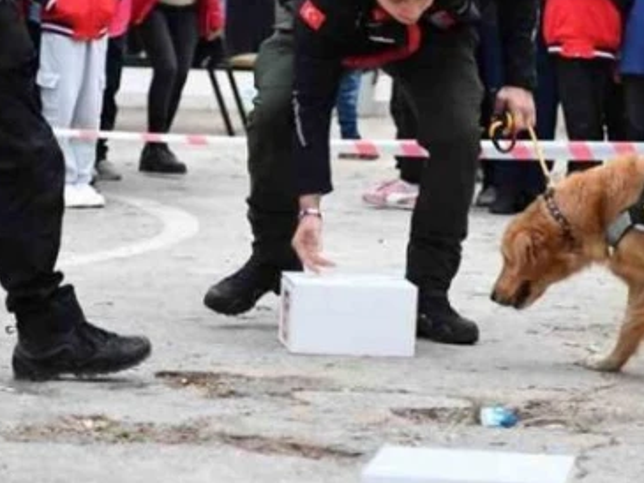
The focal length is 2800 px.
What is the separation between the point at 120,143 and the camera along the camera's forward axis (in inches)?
767

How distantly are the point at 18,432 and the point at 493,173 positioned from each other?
8.82 meters

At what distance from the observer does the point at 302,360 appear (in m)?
9.33

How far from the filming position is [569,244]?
959 cm

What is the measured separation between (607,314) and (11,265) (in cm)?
363

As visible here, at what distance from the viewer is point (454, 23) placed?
392 inches

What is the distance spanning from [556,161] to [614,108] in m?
0.64

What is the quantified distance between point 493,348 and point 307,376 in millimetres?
1305

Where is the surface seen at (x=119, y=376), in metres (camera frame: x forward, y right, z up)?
(8.69, -0.63, -0.42)

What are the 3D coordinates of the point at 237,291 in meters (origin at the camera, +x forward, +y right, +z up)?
(10.31, -0.31, -0.18)

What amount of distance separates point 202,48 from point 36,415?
11.3 meters

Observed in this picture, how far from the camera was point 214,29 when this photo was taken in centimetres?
1833

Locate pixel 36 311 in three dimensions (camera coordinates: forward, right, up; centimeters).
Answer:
(843, -86, -21)

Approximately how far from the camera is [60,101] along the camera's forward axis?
50.5 ft

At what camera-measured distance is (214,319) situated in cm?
1044

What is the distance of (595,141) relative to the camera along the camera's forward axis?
15.4 m

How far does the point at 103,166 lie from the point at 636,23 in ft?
11.8

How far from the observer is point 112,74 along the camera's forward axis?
17.7m
